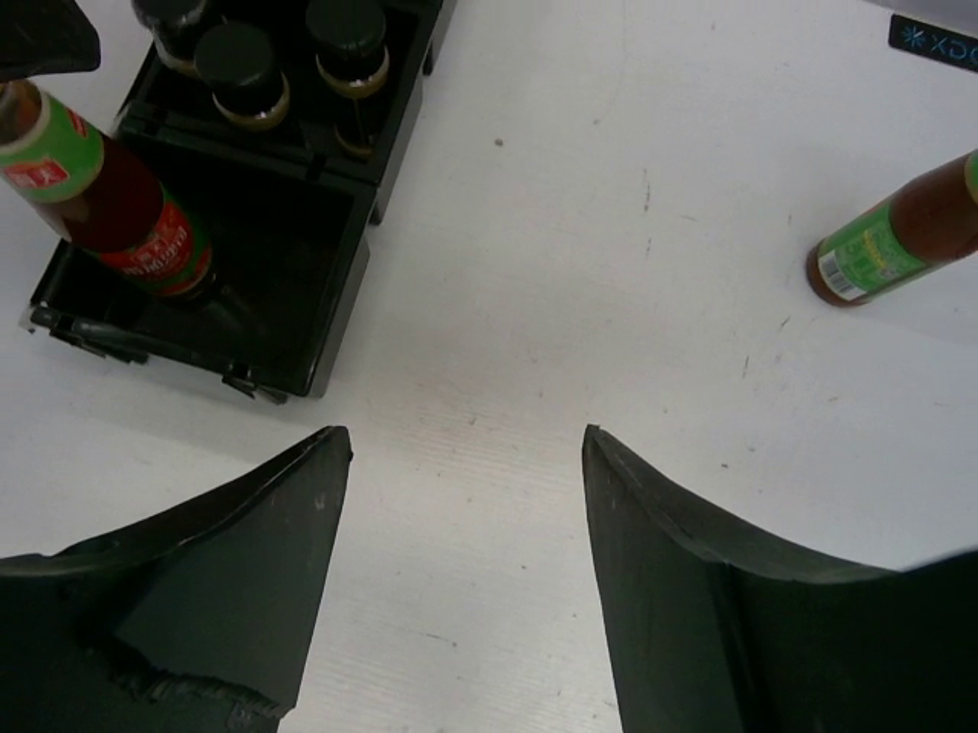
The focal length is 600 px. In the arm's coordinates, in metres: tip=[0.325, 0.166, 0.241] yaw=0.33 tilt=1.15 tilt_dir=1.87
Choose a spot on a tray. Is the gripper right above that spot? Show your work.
Tray: pixel (269, 329)
Where the gripper would land: (453, 496)
Error right in the picture ≈ -0.117 m
Error up in the picture ≈ 0.102 m
Picture right, in the arm's axes = (cos(yaw), sin(yaw)) = (cos(0.33), sin(0.33)) = (0.946, 0.324)
Picture up, in the arm's axes = (-sin(yaw), cos(yaw)) = (-0.324, 0.946)
Move = error right × picture right + error up × picture up = -0.117 × (0.946, 0.324) + 0.102 × (-0.324, 0.946) = (-0.144, 0.059) m
Target = tip + move = (0.325, 0.166) + (-0.144, 0.059) = (0.181, 0.225) m
Distance to move = √((-0.144)² + 0.059²) = 0.156 m
Lined up (within 0.02 m)? 0.156 ≥ 0.02, so no
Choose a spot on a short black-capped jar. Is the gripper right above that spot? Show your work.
Short black-capped jar: pixel (178, 23)
Where the gripper would land: (453, 496)
Error right in the picture ≈ -0.146 m
Error up in the picture ≈ 0.225 m
Picture right, in the arm's axes = (cos(yaw), sin(yaw)) = (cos(0.33), sin(0.33)) = (0.946, 0.324)
Picture up, in the arm's axes = (-sin(yaw), cos(yaw)) = (-0.324, 0.946)
Move = error right × picture right + error up × picture up = -0.146 × (0.946, 0.324) + 0.225 × (-0.324, 0.946) = (-0.211, 0.166) m
Target = tip + move = (0.325, 0.166) + (-0.211, 0.166) = (0.114, 0.332) m
Distance to move = √((-0.211)² + 0.166²) = 0.268 m
Lined up (within 0.02 m)? 0.268 ≥ 0.02, so no
